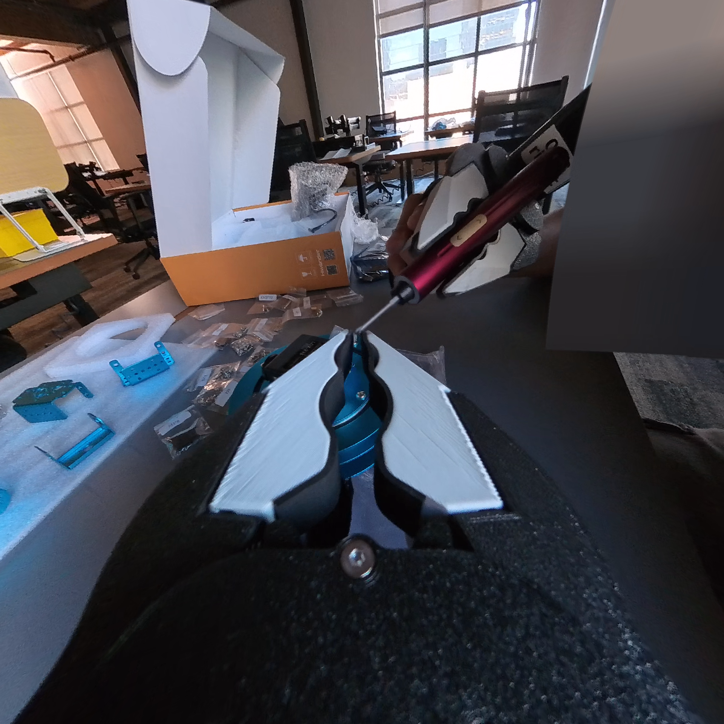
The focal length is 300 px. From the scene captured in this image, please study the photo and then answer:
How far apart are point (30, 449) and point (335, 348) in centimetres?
37.1

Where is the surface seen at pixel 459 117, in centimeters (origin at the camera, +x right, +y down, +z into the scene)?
(158.4, -399.6, 495.6)

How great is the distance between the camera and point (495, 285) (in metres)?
0.437

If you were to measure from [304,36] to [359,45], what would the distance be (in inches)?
34.66

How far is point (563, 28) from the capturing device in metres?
4.052

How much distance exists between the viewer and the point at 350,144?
8.161ft

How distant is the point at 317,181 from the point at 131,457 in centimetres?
60.9

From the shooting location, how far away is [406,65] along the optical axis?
4830 millimetres

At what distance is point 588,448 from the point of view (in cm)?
22.6

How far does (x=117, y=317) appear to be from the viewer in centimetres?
53.2

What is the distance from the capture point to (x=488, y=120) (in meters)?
1.787

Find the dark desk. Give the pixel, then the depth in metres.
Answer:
(509, 352), 0.320 metres

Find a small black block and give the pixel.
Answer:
(301, 350)

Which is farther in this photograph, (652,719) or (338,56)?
(338,56)

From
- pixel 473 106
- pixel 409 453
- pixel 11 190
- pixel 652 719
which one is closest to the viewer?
pixel 652 719

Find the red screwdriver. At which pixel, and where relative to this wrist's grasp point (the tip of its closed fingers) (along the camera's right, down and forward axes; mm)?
(462,247), offset (57, -51, 21)

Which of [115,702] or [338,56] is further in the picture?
[338,56]

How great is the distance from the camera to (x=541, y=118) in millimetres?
1708

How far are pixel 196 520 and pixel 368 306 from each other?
1.294 feet

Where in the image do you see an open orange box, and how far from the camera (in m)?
(254, 266), 0.474 m

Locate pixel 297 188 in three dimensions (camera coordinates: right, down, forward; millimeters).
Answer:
(-136, -366, 642)
